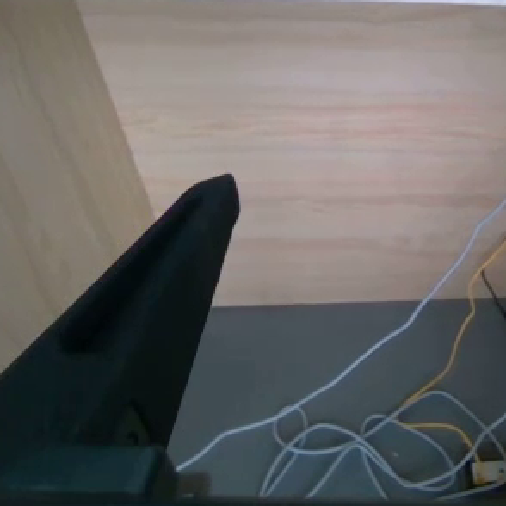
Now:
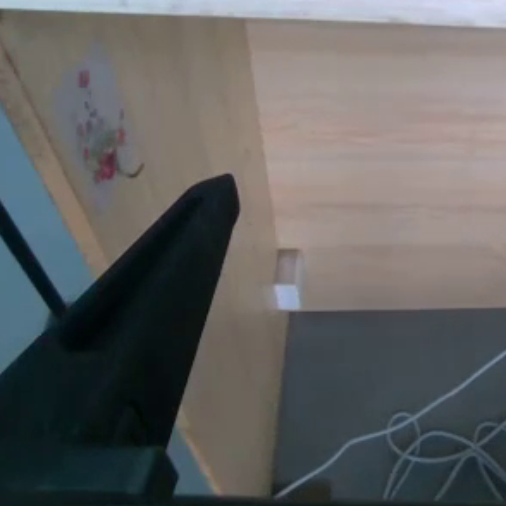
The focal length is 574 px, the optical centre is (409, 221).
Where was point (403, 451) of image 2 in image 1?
[287, 443]
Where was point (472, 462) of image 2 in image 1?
[355, 453]
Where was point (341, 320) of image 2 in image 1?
[241, 312]
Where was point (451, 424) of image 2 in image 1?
[338, 416]
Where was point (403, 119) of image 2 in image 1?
[260, 110]
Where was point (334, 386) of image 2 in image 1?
[226, 375]
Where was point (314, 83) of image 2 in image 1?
[161, 74]
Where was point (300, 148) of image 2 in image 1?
[163, 139]
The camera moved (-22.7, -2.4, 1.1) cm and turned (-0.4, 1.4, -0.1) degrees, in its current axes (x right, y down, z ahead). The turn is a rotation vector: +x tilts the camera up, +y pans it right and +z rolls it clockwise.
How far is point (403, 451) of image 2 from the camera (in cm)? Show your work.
In image 1: (287, 443)
Lens distortion: small
Corrected for the turn = (287, 443) rotated by (0.4, -1.4, 0.1) degrees = (272, 439)
Shift in x = 272 - 403 = -131 px
Pixels from centre = 272 - 409 = -137 px
Depth = (focal length × move right - pixels from centre × move ahead) / shift = (574 × (-22.7) - (-137) × 1.1) / (-131) = (-13029.8 - (-150.7)) / (-131) = -12879.1 / (-131) = 98.3 cm
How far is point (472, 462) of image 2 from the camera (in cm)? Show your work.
In image 1: (355, 453)
Lens distortion: small
Corrected for the turn = (355, 453) rotated by (0.4, -1.4, 0.1) degrees = (341, 449)
Shift in x = 341 - 472 = -131 px
Pixels from centre = 341 - 409 = -68 px
Depth = (focal length × move right - pixels from centre × move ahead) / shift = (574 × (-22.7) - (-68) × 1.1) / (-131) = (-13029.8 - (-74.8)) / (-131) = -12955 / (-131) = 98.9 cm
